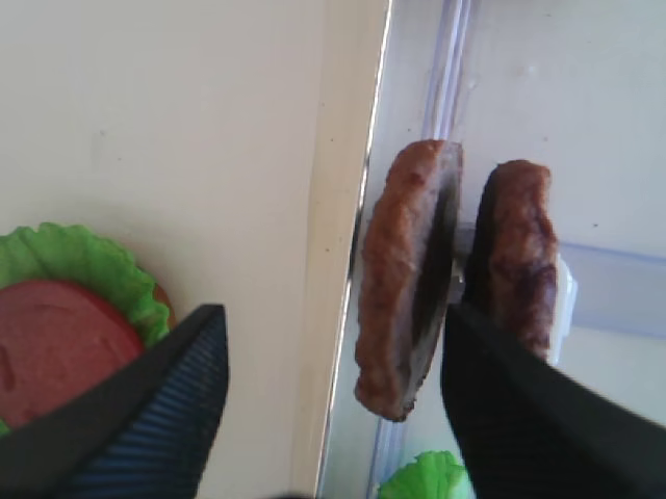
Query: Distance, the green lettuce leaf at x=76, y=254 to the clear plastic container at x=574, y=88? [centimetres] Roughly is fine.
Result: 22 cm
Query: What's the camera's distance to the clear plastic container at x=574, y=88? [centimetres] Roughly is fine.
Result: 20 cm
